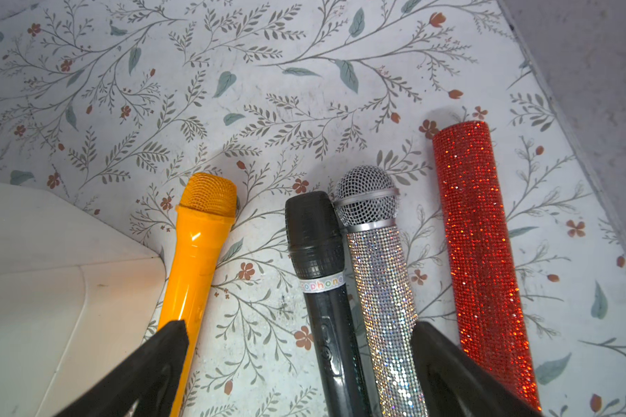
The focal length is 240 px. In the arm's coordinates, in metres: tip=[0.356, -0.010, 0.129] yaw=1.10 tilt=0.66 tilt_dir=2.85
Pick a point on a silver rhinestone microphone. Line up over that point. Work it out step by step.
Silver rhinestone microphone: pixel (365, 204)
Where the gripper would land: (315, 296)
Offset right in the image ~ 0.037 m
Offset up in the image ~ 0.064 m
Image right, in the arm's axes = (cos(yaw), sin(yaw)) = (cos(1.10), sin(1.10)) = (0.454, 0.891)
Image up, in the arm's axes = (-sin(yaw), cos(yaw)) = (-0.891, 0.454)
Move = offset right * image right + offset up * image up = 0.037 * (0.454, 0.891) + 0.064 * (-0.891, 0.454) = (-0.040, 0.062) m
Target = tip + move = (0.356, -0.010) + (-0.040, 0.062) = (0.316, 0.052) m
Distance to move = sqrt((-0.040)**2 + 0.062**2) = 0.074 m
Lined up before the move (within 0.02 m)? 0.074 >= 0.02, so no
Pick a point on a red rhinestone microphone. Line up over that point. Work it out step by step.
Red rhinestone microphone: pixel (492, 327)
Where the gripper would land: (315, 296)
Offset right in the image ~ 0.121 m
Offset up in the image ~ -0.015 m
Image right, in the arm's axes = (cos(yaw), sin(yaw)) = (cos(1.10), sin(1.10)) = (0.454, 0.891)
Image up, in the arm's axes = (-sin(yaw), cos(yaw)) = (-0.891, 0.454)
Move = offset right * image right + offset up * image up = 0.121 * (0.454, 0.891) + (-0.015) * (-0.891, 0.454) = (0.068, 0.101) m
Target = tip + move = (0.356, -0.010) + (0.068, 0.101) = (0.424, 0.091) m
Distance to move = sqrt(0.068**2 + 0.101**2) = 0.122 m
Lined up before the move (within 0.02 m)? 0.122 >= 0.02, so no
